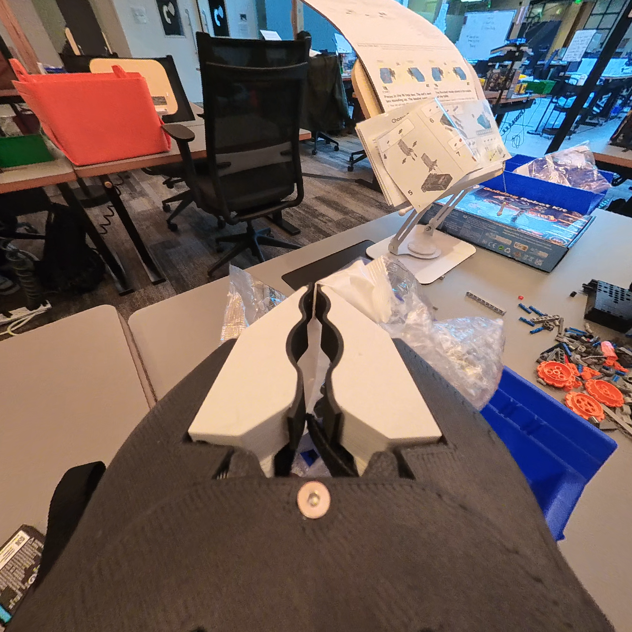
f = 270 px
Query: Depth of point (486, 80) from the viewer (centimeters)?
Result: I'd say 257.5 cm.
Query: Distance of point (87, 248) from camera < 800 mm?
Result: no
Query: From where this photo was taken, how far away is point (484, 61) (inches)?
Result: 158.8 in, roughly.
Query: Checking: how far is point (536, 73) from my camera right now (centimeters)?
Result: It's about 494.2 cm away.
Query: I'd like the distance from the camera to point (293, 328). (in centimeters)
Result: I'd say 10.0 cm.
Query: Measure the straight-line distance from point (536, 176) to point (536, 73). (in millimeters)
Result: Somewhere around 6820 mm.
